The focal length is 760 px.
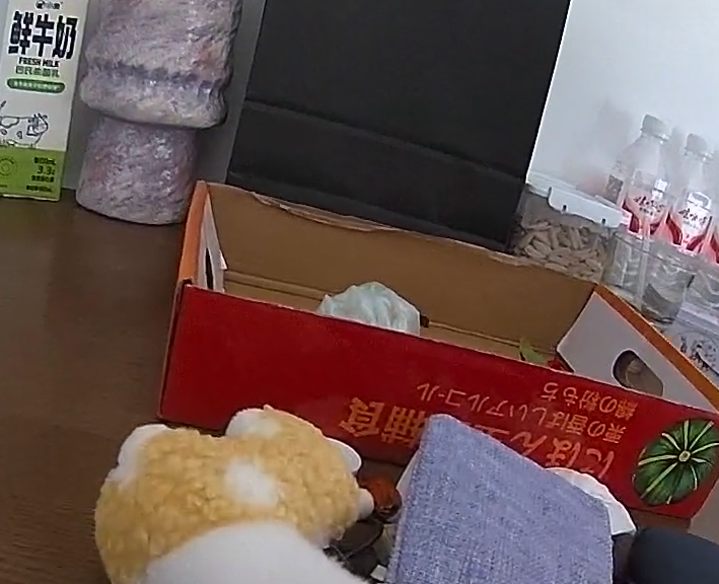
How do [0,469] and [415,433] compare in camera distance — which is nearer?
[0,469]

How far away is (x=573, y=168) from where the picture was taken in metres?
0.789

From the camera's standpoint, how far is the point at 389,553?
28.6 centimetres

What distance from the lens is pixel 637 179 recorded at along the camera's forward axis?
2.451 feet

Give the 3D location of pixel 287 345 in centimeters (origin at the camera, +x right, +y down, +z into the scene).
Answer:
(-3.3, 2.4, 34.1)

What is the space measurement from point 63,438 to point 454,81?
46.5 centimetres

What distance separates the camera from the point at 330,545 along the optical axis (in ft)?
0.932

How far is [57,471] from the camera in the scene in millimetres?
289

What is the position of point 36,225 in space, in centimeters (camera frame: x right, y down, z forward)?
(-26.2, -6.1, 58.3)

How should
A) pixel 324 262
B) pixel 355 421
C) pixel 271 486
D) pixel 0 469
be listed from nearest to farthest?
pixel 271 486 < pixel 0 469 < pixel 355 421 < pixel 324 262

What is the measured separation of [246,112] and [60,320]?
0.283 meters

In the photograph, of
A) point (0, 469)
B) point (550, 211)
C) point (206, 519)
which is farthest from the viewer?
point (550, 211)

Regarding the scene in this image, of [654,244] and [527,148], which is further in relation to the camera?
[654,244]

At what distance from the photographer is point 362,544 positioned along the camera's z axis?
0.955 feet

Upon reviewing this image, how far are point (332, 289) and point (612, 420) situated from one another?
0.258 meters

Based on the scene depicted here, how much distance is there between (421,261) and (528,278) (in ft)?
0.297

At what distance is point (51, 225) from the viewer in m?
0.587

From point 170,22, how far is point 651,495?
1.635 ft

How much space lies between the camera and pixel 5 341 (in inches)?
15.02

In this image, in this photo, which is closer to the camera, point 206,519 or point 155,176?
point 206,519

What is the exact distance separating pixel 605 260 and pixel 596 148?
0.156 meters

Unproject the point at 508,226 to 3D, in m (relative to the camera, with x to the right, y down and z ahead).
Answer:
(0.136, -0.061, 0.677)

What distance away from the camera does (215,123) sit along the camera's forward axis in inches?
25.65
